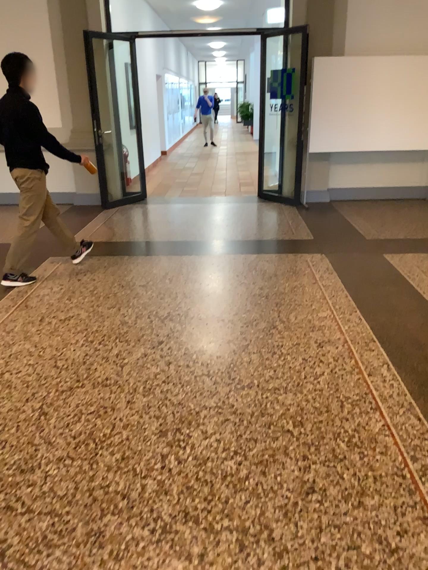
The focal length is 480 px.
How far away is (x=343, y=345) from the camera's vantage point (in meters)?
2.94

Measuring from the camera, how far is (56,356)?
9.52ft

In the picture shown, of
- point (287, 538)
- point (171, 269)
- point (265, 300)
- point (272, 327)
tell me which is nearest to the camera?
point (287, 538)

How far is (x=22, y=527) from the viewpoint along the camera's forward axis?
1735 millimetres

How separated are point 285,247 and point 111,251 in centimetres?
174

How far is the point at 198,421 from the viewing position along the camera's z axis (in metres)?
2.29

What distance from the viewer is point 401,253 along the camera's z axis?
4.50 metres

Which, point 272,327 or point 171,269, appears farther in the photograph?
point 171,269

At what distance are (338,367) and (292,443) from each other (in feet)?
2.37

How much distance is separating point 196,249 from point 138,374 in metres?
2.24

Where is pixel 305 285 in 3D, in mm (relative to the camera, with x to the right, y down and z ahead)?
(751, 51, 3871)

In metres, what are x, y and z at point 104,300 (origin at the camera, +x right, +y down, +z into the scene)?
(-0.84, 0.17, 3.68)

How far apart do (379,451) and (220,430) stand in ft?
2.31

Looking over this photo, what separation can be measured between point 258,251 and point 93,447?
2.92 metres

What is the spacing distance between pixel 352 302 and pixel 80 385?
202 cm

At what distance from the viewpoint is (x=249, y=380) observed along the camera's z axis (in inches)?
103

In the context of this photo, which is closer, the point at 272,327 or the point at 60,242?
the point at 272,327

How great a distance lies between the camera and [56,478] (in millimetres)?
1955

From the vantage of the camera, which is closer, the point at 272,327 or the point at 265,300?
the point at 272,327

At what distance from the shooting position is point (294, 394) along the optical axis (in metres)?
2.48

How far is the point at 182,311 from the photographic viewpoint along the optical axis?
346 centimetres

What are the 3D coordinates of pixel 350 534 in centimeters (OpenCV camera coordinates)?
(48, 90, 168)

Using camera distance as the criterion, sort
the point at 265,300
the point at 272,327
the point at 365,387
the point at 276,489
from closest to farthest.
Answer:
1. the point at 276,489
2. the point at 365,387
3. the point at 272,327
4. the point at 265,300
